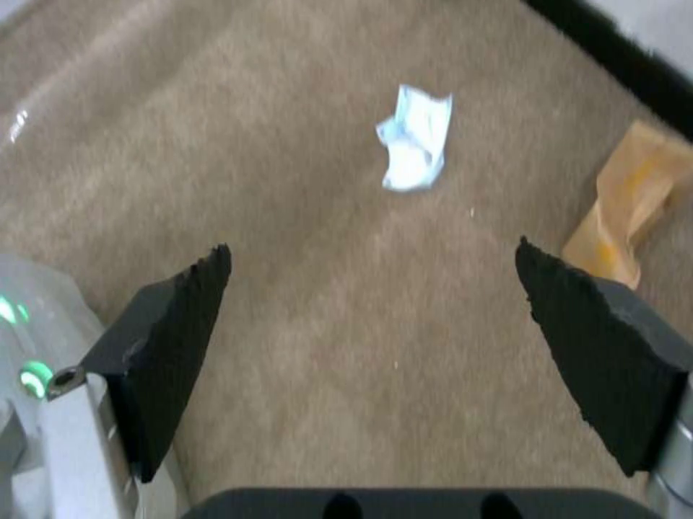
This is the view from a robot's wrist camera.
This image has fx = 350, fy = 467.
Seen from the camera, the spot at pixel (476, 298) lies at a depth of 479 mm.
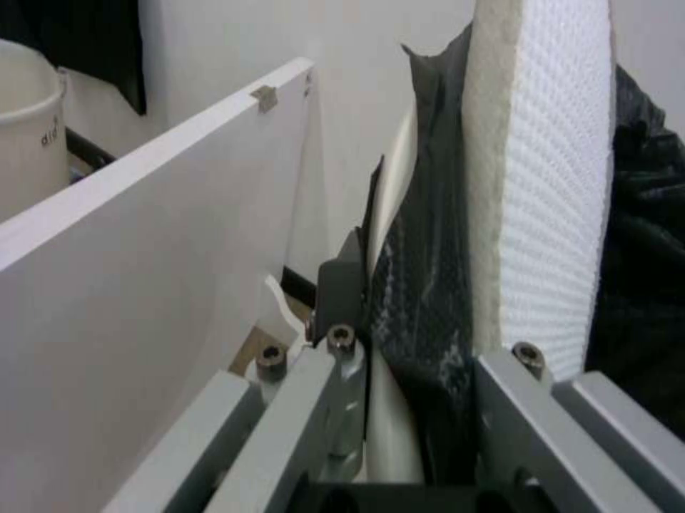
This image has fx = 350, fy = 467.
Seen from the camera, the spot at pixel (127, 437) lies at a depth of 408 mm.
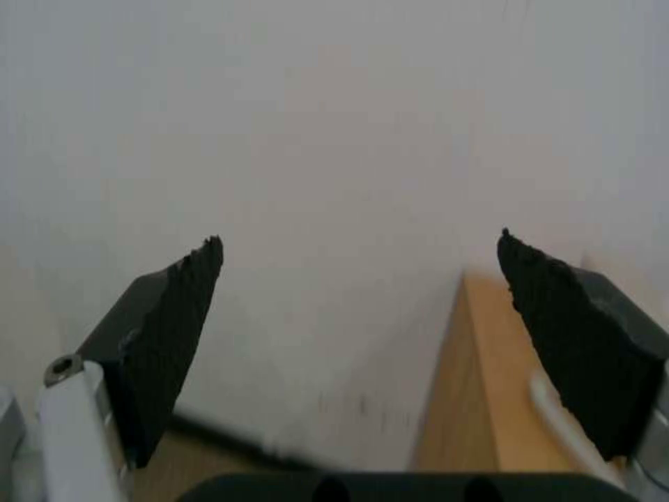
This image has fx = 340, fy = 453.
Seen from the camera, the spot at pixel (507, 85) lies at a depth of 411 mm.
